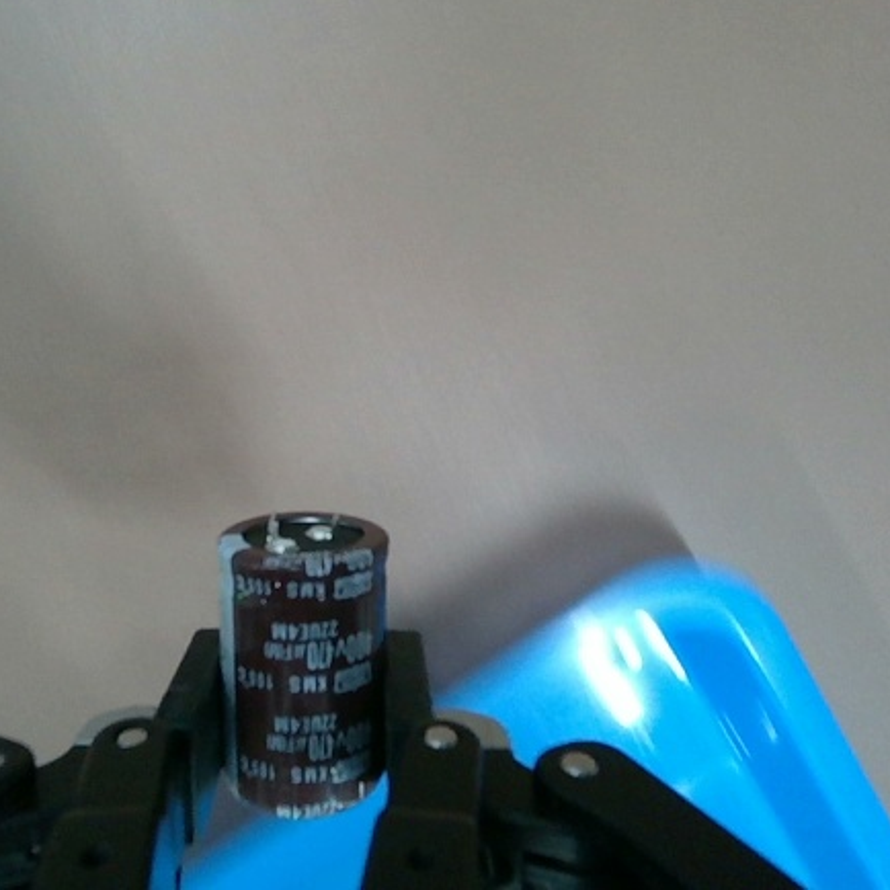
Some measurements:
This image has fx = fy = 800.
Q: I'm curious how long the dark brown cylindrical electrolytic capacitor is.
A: Around 5.1 cm
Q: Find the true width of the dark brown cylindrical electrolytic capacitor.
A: Around 2.8 cm
